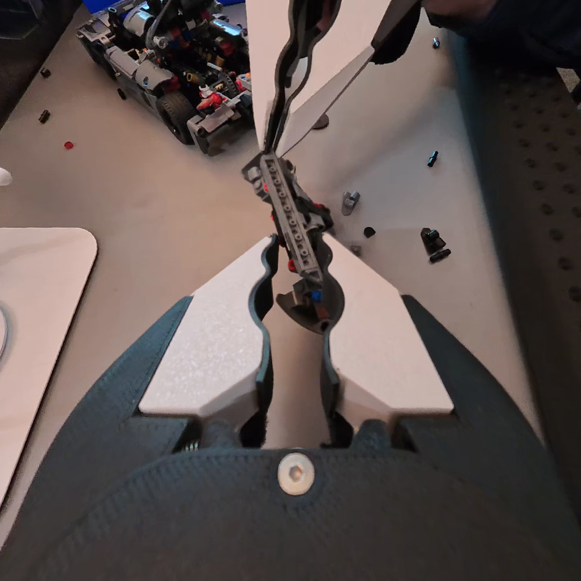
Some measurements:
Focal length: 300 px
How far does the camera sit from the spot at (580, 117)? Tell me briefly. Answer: The depth of the spot at (580, 117) is 0.238 m.
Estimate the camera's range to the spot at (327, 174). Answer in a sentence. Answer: The estimated depth of the spot at (327, 174) from the camera is 0.269 m.
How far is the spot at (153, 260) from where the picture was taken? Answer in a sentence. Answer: The photo places the spot at (153, 260) at a depth of 0.255 m.
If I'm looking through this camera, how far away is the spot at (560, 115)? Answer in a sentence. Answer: Looking through the camera, the spot at (560, 115) is about 0.244 m away.
